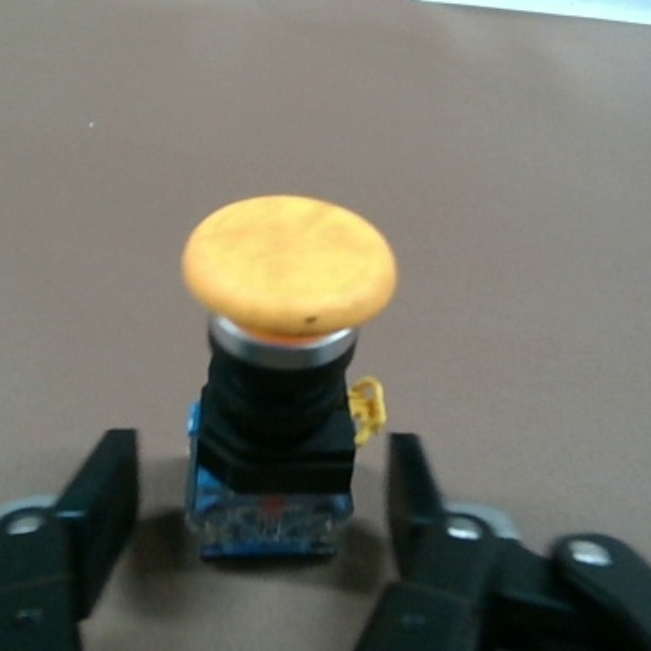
Test: the button at pixel column 290, row 276 width greater than 2.4 inches? Return a boolean.
false
